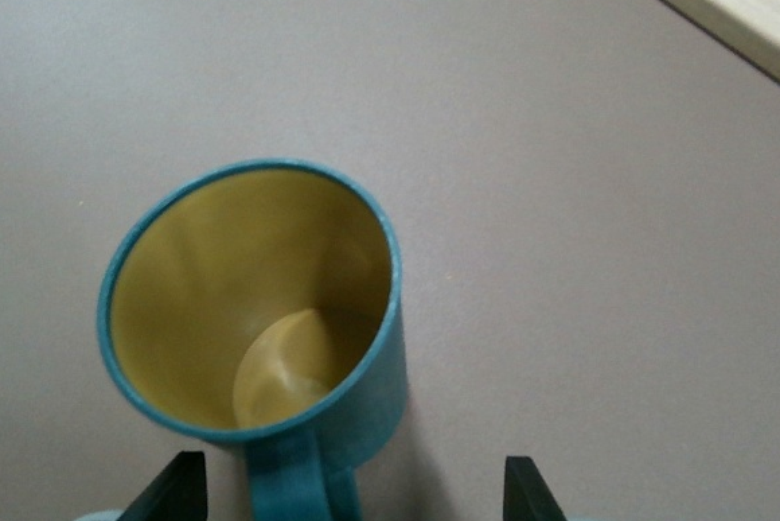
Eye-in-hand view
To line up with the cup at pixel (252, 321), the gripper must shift left.
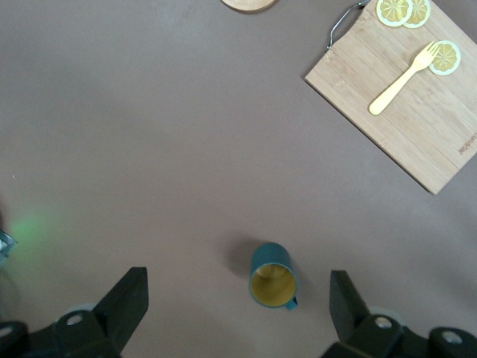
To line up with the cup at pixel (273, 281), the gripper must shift right.
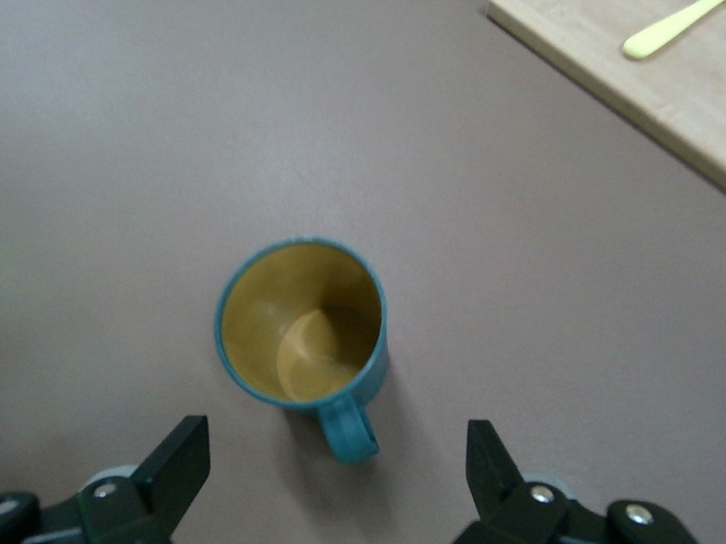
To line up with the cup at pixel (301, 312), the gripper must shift left.
